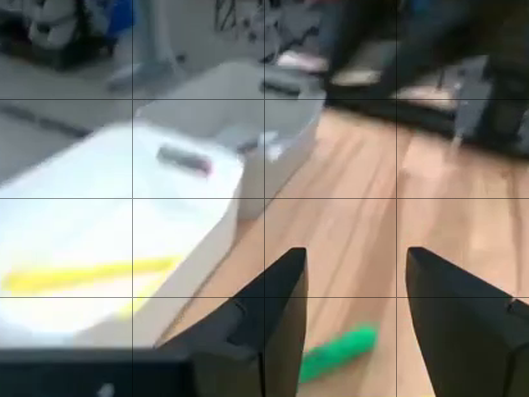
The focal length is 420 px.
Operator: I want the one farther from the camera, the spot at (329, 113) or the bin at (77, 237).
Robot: the spot at (329, 113)
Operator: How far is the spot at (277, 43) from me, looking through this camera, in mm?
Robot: roughly 3182 mm
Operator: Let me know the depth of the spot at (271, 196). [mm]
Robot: roughly 435 mm
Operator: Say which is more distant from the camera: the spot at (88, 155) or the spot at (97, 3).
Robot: the spot at (97, 3)
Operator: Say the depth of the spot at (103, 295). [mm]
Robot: roughly 339 mm
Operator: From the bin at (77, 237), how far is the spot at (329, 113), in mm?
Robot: roughly 380 mm
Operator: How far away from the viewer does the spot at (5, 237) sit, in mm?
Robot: roughly 327 mm
